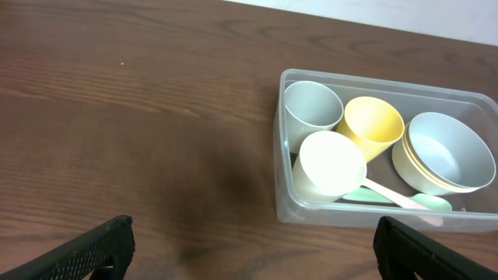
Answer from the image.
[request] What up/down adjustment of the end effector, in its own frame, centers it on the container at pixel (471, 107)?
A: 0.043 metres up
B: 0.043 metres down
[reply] B
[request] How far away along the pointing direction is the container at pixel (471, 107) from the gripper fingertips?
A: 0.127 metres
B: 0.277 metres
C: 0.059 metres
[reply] B
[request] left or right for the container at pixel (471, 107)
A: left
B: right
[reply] B
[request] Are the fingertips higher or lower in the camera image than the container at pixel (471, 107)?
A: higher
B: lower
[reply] B
